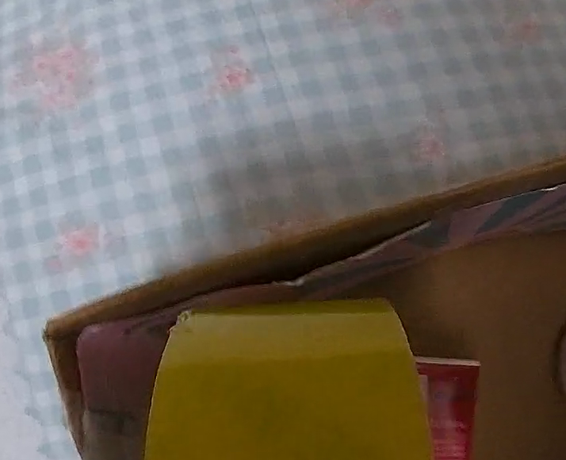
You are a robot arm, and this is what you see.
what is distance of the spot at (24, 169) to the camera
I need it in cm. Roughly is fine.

Its depth is about 20 cm.

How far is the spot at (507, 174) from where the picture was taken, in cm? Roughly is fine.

The camera is 11 cm from the spot at (507, 174).

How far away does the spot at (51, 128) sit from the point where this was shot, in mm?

It's roughly 205 mm from the lens.

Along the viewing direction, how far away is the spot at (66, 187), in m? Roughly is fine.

0.20 m from the camera.

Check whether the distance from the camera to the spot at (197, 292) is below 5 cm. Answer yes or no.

No.

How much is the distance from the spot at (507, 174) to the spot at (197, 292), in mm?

They're about 81 mm apart.

